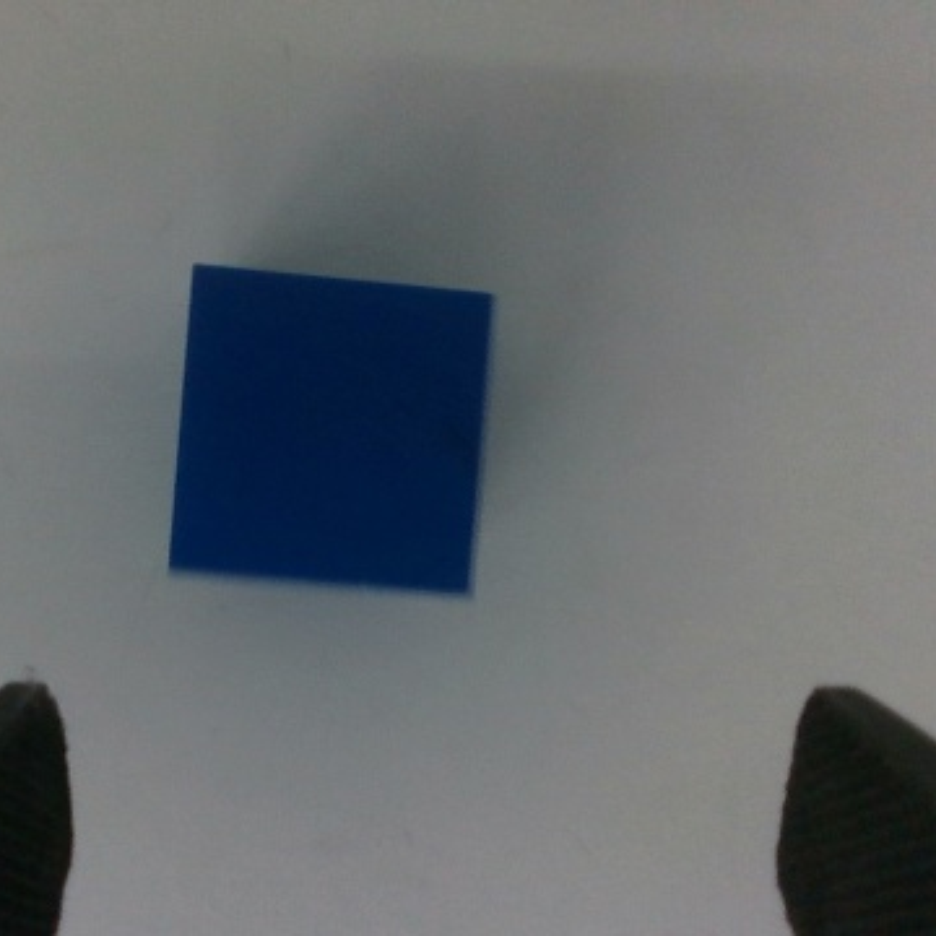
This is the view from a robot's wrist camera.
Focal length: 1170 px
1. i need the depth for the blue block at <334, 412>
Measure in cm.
19 cm
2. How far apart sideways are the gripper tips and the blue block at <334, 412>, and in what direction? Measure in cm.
left 1 cm
